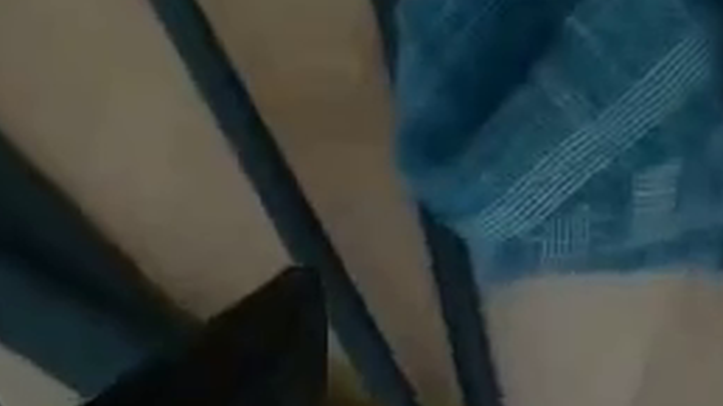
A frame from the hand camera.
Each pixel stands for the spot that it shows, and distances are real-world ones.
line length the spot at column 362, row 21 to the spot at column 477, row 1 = 5 cm
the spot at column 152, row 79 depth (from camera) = 23 cm
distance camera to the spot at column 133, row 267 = 24 cm
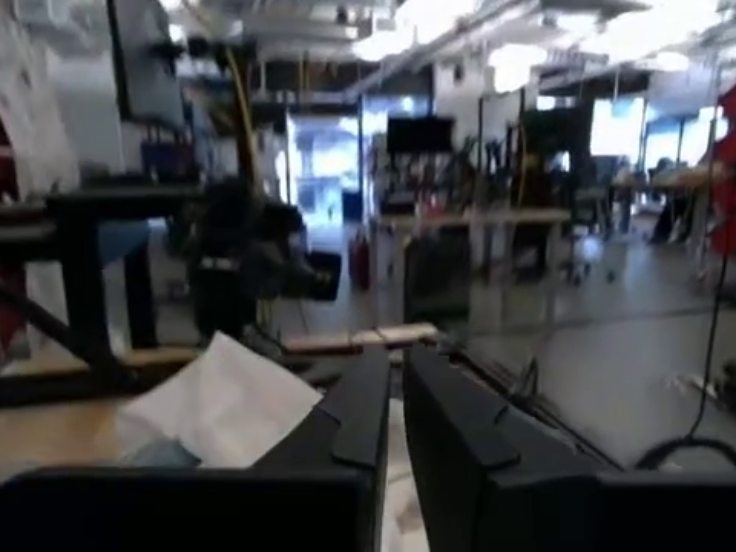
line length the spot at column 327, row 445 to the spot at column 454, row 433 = 2 cm
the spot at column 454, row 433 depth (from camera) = 7 cm
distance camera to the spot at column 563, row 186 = 371 cm
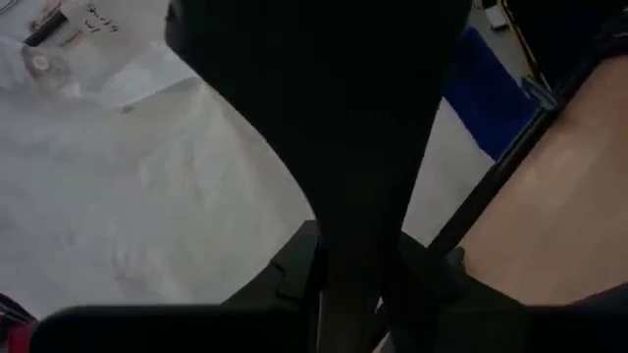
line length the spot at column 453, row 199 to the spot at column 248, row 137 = 32 cm
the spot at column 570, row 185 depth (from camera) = 38 cm
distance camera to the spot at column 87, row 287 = 35 cm
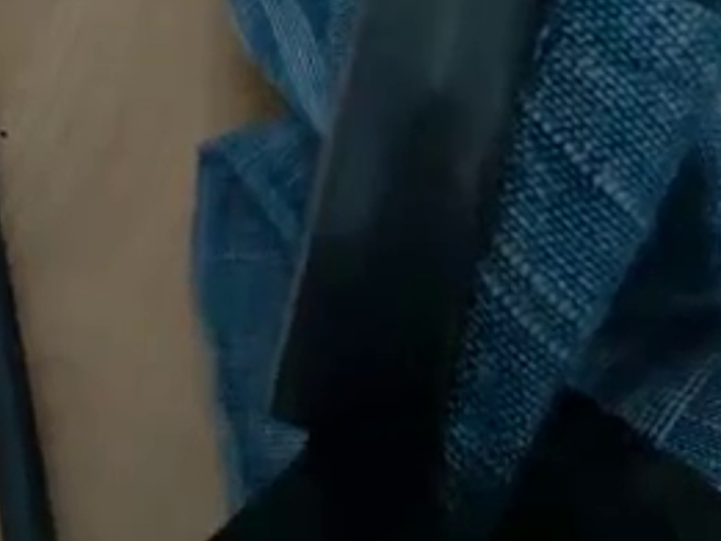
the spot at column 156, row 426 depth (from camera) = 19 cm
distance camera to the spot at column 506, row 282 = 8 cm
